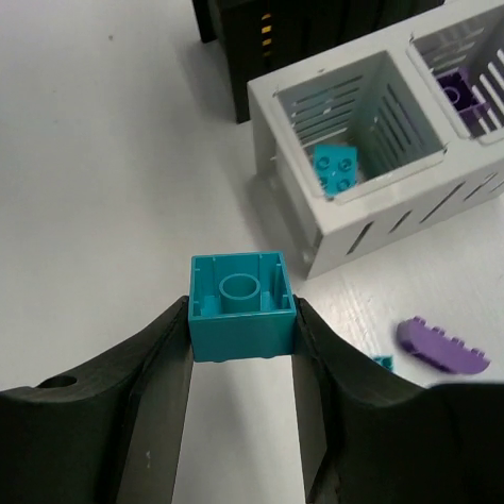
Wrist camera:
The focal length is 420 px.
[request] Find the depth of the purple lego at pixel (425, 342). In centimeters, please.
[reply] About 30.5 cm from the camera.
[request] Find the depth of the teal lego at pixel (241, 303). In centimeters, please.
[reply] About 13.6 cm from the camera.
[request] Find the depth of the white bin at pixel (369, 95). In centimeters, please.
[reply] About 29.5 cm from the camera.
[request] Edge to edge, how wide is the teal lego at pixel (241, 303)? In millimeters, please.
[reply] Around 33 mm across.
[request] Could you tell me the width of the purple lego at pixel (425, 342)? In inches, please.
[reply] Roughly 0.9 in.
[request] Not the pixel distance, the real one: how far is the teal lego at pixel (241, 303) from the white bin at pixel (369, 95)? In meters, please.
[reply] My estimate is 0.222 m.
